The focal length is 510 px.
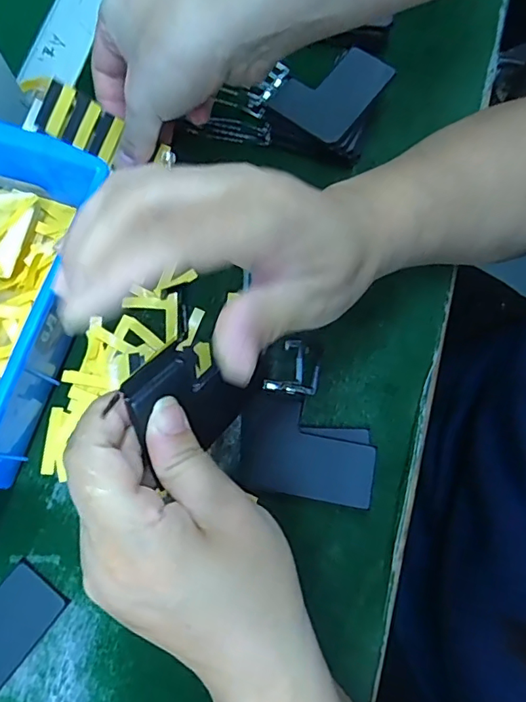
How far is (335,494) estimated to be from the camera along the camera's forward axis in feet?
0.945

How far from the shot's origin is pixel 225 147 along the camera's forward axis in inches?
14.60

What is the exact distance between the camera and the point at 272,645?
0.174 meters

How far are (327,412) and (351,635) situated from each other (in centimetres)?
12.2

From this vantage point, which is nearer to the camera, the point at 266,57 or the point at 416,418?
the point at 266,57

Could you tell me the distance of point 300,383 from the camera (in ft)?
1.022

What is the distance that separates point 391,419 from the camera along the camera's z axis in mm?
310

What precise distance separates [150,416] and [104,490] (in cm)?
3.5

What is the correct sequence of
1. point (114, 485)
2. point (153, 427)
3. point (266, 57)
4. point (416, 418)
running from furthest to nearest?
point (416, 418) → point (266, 57) → point (153, 427) → point (114, 485)

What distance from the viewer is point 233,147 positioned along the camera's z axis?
0.369 metres

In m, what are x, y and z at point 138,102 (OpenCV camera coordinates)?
(-0.070, -0.138, 0.284)

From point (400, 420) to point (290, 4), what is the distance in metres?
0.226

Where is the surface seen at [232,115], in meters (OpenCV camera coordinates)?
(-0.021, -0.161, 0.350)

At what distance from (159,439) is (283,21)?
200mm

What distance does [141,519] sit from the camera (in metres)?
0.166

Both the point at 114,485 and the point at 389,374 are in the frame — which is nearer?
the point at 114,485

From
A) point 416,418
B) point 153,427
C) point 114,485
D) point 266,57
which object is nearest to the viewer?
point 114,485

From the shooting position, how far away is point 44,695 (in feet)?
0.887

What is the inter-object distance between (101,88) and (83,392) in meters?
0.191

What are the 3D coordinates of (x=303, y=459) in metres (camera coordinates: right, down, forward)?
(0.023, 0.063, 0.296)

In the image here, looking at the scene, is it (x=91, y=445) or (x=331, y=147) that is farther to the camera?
(x=331, y=147)

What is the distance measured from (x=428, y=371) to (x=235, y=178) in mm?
197

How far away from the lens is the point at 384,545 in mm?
291
